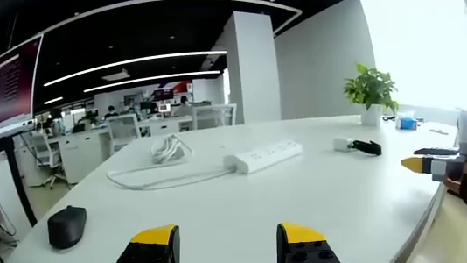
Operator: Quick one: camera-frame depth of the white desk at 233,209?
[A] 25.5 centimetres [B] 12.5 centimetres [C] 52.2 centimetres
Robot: [A]
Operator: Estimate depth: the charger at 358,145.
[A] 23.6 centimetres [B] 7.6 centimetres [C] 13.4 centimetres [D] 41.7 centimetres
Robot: [D]
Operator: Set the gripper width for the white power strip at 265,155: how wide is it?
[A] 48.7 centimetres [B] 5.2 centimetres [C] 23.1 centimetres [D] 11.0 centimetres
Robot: [B]
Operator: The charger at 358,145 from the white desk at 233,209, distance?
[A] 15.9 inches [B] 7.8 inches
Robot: [A]
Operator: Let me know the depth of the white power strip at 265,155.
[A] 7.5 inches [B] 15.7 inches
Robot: [B]
